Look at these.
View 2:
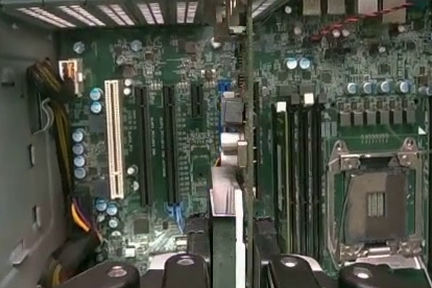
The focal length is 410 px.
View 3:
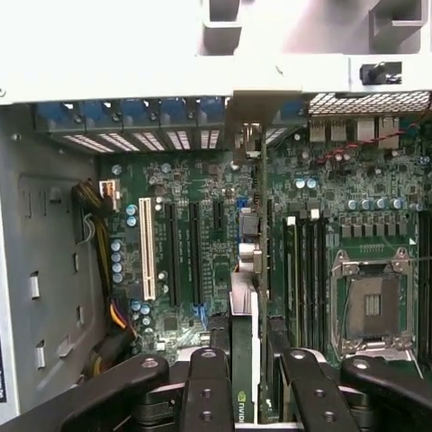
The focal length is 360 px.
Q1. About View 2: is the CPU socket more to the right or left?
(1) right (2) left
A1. 1

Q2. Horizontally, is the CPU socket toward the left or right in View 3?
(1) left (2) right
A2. 2

